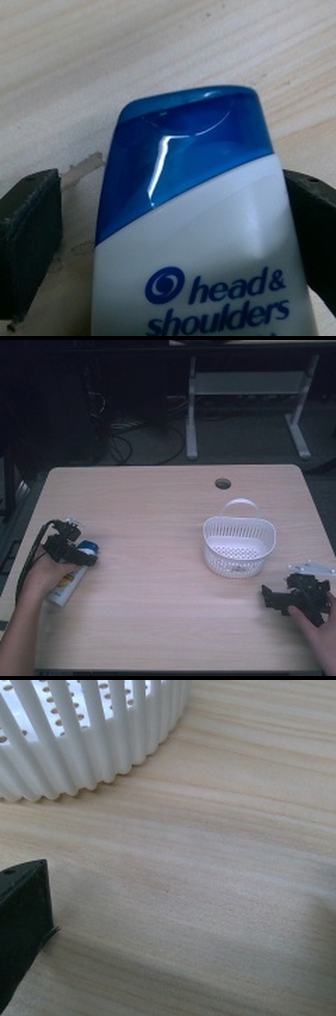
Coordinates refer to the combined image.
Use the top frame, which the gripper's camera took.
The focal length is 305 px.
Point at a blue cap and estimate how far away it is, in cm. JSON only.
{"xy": [187, 150], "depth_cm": 7.5}
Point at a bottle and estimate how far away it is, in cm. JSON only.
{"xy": [201, 231], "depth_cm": 7.1}
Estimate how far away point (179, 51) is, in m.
0.117
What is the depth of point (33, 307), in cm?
10.3
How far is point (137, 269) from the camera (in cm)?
7.3
